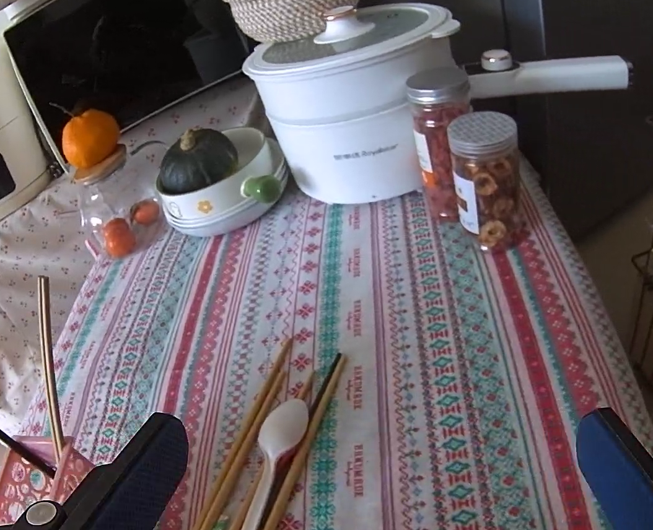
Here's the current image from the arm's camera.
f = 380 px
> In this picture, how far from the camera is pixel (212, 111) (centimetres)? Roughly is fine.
Roughly 74 centimetres.
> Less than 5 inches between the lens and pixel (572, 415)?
No.
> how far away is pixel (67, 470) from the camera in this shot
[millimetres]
Roughly 246 millimetres.
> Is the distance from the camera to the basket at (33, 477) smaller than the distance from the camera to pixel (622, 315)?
Yes.
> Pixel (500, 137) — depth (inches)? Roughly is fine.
Roughly 13 inches.
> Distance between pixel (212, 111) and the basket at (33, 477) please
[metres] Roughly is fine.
Roughly 0.62 metres.
